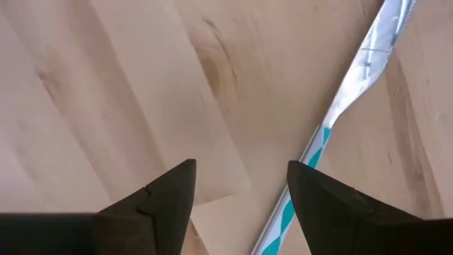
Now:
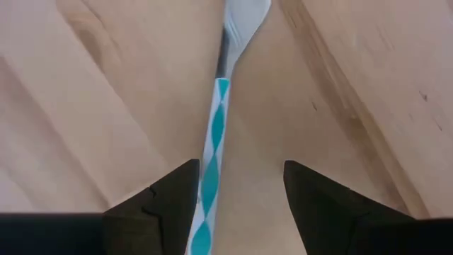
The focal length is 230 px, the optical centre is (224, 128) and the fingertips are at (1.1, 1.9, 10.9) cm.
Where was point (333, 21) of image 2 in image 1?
[424, 98]
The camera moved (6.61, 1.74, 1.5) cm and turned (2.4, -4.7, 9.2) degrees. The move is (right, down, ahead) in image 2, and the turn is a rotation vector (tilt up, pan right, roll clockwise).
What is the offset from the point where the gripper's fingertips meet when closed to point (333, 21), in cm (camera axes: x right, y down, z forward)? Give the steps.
In image 1: (424, 98)
Lens distortion: small
Without the rotation = (424, 98) rotated by (-2.4, 4.7, -9.2) degrees = (450, 70)
Disparity in x = 450 - 333 = 117 px
Pixels from centre = 450 - 224 = 226 px
Depth = (focal length · move right - pixels from centre · move ahead) / disparity = (230 · 6.61 - 226 · 1.5) / 117 = (1520.3 - 339) / 117 = 1181.3 / 117 = 10.1 cm
Right of the camera = (x - centre x) · depth / focal length = (333 - 224) · 10.1 / 230 = 4.8 cm
Down from the camera = (y - centre y) · depth / focal length = (21 - 128) · 10.1 / 230 = -4.7 cm
From the fingertips = (right, down, depth) - fingertips = (4.8, -4.7, 10.1) - (1.1, 1.9, 10.9) = (3.7, -6.6, -0.8) cm
Between the fingers? no
